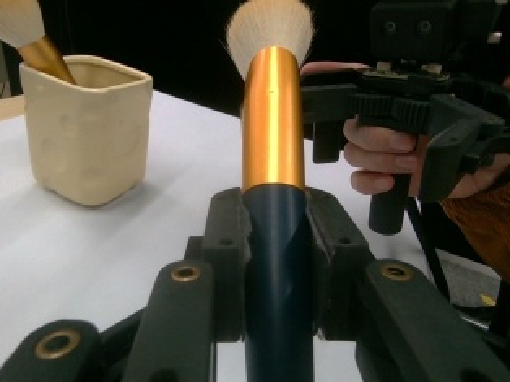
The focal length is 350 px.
Tell me how far into the scene the brush at (x=8, y=18) sits, measured from the camera.
23.7 cm
Ignore everything else; how wide is the gold ferrule at (x=272, y=109)?
1.6 cm
How big is the cup along its longest side?
13.6 cm
